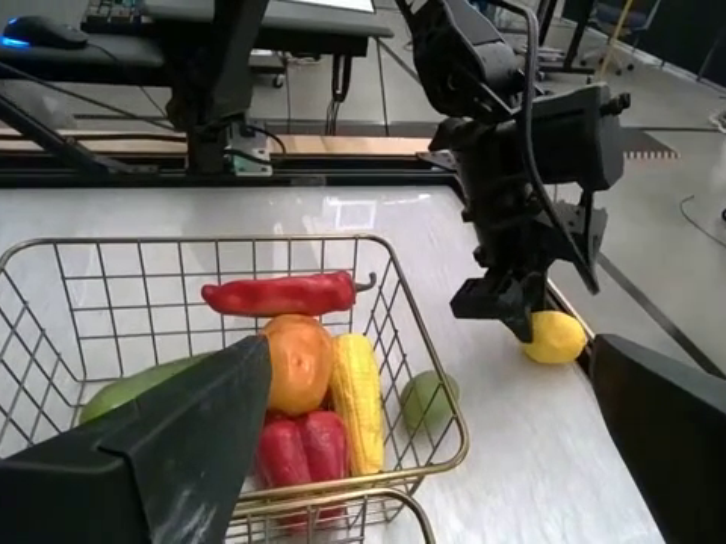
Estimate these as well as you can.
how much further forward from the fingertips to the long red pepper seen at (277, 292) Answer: Close to 10.2 in.
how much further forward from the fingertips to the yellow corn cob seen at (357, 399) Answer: Close to 8.6 in.
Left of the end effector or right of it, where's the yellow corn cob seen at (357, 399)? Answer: For the yellow corn cob seen at (357, 399), it's left.
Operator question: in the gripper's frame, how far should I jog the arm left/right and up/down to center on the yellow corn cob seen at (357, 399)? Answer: To center the yellow corn cob seen at (357, 399) on the tool axis, the gripper moves 1.3 in left and 6.4 in down.
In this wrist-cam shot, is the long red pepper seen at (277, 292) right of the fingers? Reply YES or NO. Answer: NO.
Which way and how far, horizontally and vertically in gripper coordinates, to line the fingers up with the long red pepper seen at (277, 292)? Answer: The sideways and vertical offset from the gripper's axis to the long red pepper seen at (277, 292) is 3.8 in left and 3.6 in down.
